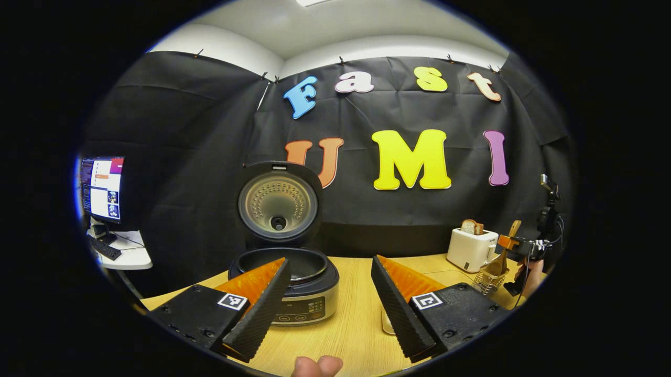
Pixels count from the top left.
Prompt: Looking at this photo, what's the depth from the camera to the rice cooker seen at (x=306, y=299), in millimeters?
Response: The depth of the rice cooker seen at (x=306, y=299) is 196 mm.

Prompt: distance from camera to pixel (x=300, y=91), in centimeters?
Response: Pixel (x=300, y=91) sits 90.5 cm from the camera.

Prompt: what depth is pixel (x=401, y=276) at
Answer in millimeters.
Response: The distance between the lens and pixel (x=401, y=276) is 102 mm.

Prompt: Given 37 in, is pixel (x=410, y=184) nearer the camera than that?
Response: yep

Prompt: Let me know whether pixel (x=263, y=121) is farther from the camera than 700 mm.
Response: yep

